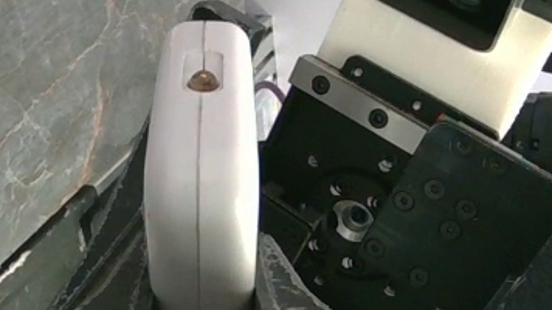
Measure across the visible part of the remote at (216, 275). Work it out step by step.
Actual size ≈ 1.6 cm
Edge pixels: (149, 275), (255, 275)
Size in the image = 255 - 149 = 106 px
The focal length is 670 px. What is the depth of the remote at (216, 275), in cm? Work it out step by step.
Distance = focal length * actual size / size in the image = 670 * 1.6 / 106 = 10.1 cm
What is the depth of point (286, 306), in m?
0.099
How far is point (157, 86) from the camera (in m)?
0.113
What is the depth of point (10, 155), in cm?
40.1
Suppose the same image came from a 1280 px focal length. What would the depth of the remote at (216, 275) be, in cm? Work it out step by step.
Distance = focal length * actual size / size in the image = 1280 * 1.6 / 106 = 19.3 cm
